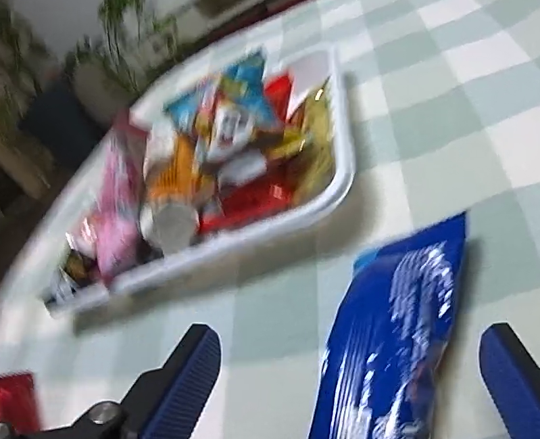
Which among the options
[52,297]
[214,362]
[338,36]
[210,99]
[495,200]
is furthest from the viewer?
[338,36]

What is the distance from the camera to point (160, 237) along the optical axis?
257 millimetres

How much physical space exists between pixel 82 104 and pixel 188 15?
0.884m

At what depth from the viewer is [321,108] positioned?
26.0cm

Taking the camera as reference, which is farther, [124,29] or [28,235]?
[28,235]

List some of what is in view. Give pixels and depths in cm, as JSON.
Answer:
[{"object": "blue snack packet", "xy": [395, 360], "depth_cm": 12.8}]

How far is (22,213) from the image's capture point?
9.190 ft

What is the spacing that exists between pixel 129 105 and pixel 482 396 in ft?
8.090

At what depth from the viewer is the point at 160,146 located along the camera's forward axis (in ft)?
1.040

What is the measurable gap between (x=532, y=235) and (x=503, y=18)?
211 mm

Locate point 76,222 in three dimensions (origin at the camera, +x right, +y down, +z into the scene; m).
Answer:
(-0.238, 0.004, 0.466)

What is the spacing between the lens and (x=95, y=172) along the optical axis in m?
0.540

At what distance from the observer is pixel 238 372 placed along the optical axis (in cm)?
19.8

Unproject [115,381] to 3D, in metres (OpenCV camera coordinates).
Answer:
(-0.106, 0.105, 0.247)

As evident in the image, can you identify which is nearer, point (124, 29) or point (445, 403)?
point (445, 403)

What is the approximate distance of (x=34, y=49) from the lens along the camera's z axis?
213.3 centimetres

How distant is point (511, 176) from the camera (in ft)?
0.569

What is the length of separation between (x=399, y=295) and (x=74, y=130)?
2.632 m
